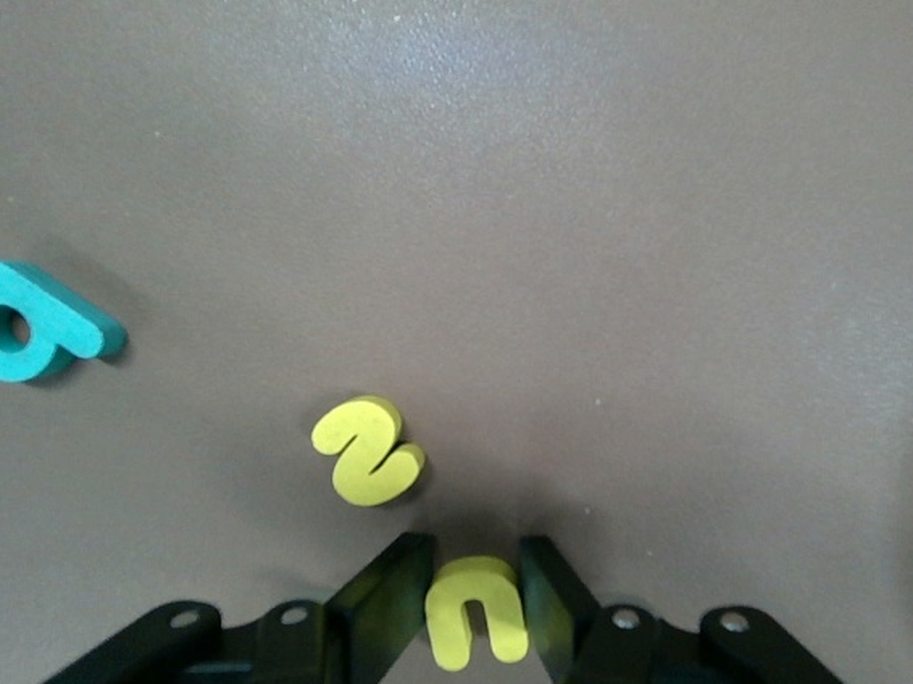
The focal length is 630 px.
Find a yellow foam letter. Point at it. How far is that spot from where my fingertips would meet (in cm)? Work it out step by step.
Where the fingertips would meet: at (479, 566), depth ≈ 16.4 cm
Yellow foam letter: at (481, 578), depth ≈ 14.1 cm
Forward = object depth - fingertip depth = 14.1 - 16.4 = -2.3 cm
Right of the fingertips ≈ 0.2 cm
Down from the fingertips ≈ -0.6 cm
Total distance = √(forward² + right² + down²) = √((-2.3)² + 0.2² + (-0.6)²) = 2.4 cm
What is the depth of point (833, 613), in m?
0.153
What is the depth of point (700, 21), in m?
0.141
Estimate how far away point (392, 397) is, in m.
0.149
